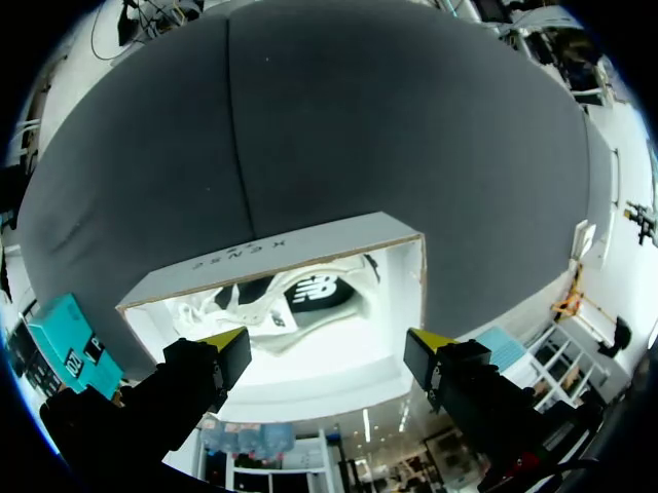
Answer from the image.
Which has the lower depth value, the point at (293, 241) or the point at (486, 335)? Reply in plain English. Checking the point at (293, 241) against the point at (486, 335), the one with less depth is the point at (293, 241).
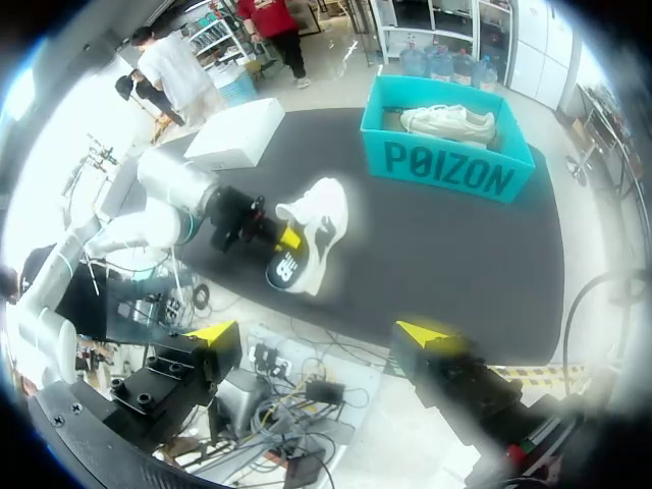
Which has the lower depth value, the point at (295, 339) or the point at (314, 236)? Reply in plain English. Checking the point at (295, 339) against the point at (314, 236), the one with less depth is the point at (314, 236).
